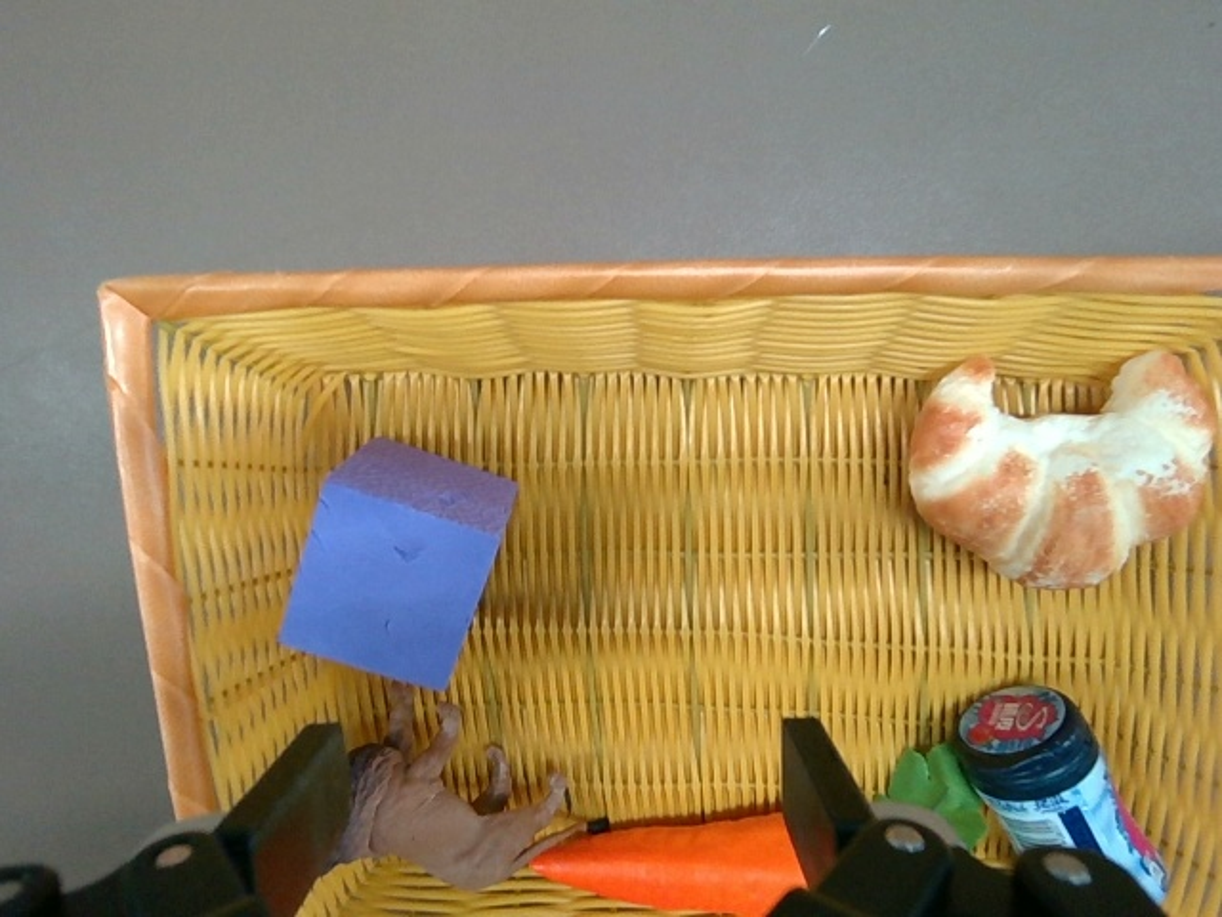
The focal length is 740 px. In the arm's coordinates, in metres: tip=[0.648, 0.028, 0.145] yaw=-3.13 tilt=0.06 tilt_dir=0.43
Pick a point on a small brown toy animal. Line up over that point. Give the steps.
Small brown toy animal: pixel (430, 818)
Where the gripper would land: (604, 557)
Error right in the image ~ -0.064 m
Error up in the image ~ -0.089 m
Image right, in the arm's axes = (cos(yaw), sin(yaw)) = (cos(-3.13), sin(-3.13)) = (-1.000, -0.012)
Image up, in the arm's axes = (-sin(yaw), cos(yaw)) = (0.012, -1.000)
Move = error right * image right + error up * image up = -0.064 * (-1.000, -0.012) + (-0.089) * (0.012, -1.000) = (0.063, 0.090) m
New position = tip + move = (0.648, 0.028) + (0.063, 0.090) = (0.711, 0.118) m
Distance to move = sqrt(0.063**2 + 0.090**2) = 0.110 m
Already lined up (within 0.02 m)? 0.110 >= 0.02, so no
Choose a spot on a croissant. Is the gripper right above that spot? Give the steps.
Croissant: pixel (1062, 469)
Where the gripper would land: (604, 557)
Error right in the image ~ 0.160 m
Error up in the image ~ 0.042 m
Image right, in the arm's axes = (cos(yaw), sin(yaw)) = (cos(-3.13), sin(-3.13)) = (-1.000, -0.012)
Image up, in the arm's axes = (-sin(yaw), cos(yaw)) = (0.012, -1.000)
Move = error right * image right + error up * image up = 0.160 * (-1.000, -0.012) + 0.042 * (0.012, -1.000) = (-0.159, -0.044) m
New position = tip + move = (0.648, 0.028) + (-0.159, -0.044) = (0.489, -0.016) m
Distance to move = sqrt((-0.159)**2 + (-0.044)**2) = 0.165 m
Lined up (within 0.02 m)? 0.165 >= 0.02, so no
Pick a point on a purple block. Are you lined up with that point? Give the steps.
Purple block: pixel (398, 560)
Where the gripper would land: (604, 557)
Error right in the image ~ -0.063 m
Error up in the image ~ 0.017 m
Image right, in the arm's axes = (cos(yaw), sin(yaw)) = (cos(-3.13), sin(-3.13)) = (-1.000, -0.012)
Image up, in the arm's axes = (-sin(yaw), cos(yaw)) = (0.012, -1.000)
Move = error right * image right + error up * image up = -0.063 * (-1.000, -0.012) + 0.017 * (0.012, -1.000) = (0.063, -0.016) m
New position = tip + move = (0.648, 0.028) + (0.063, -0.016) = (0.711, 0.012) m
Distance to move = sqrt(0.063**2 + (-0.016)**2) = 0.065 m
Lined up (within 0.02 m)? 0.065 >= 0.02, so no
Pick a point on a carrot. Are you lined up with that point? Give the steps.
Carrot: pixel (669, 864)
Where the gripper would land: (604, 557)
Error right in the image ~ 0.027 m
Error up in the image ~ -0.124 m
Image right, in the arm's axes = (cos(yaw), sin(yaw)) = (cos(-3.13), sin(-3.13)) = (-1.000, -0.012)
Image up, in the arm's axes = (-sin(yaw), cos(yaw)) = (0.012, -1.000)
Move = error right * image right + error up * image up = 0.027 * (-1.000, -0.012) + (-0.124) * (0.012, -1.000) = (-0.028, 0.124) m
New position = tip + move = (0.648, 0.028) + (-0.028, 0.124) = (0.620, 0.152) m
Distance to move = sqrt((-0.028)**2 + 0.124**2) = 0.127 m
Lined up (within 0.02 m)? 0.127 >= 0.02, so no
